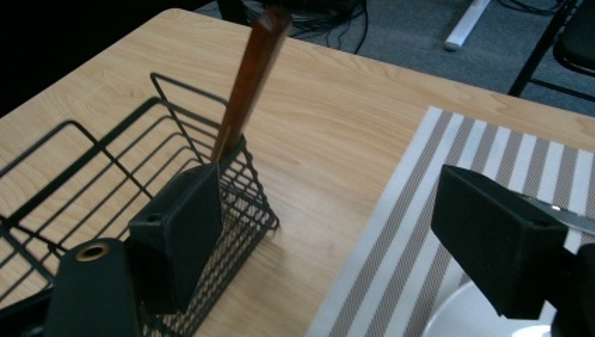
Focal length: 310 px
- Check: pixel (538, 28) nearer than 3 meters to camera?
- Yep.
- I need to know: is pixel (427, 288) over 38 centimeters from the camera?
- Nope.
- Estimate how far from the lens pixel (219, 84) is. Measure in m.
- 0.408 meters.
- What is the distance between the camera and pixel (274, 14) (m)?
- 0.103 meters.
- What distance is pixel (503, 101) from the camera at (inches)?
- 13.1 inches.
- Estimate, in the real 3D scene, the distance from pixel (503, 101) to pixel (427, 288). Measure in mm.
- 232 millimeters.
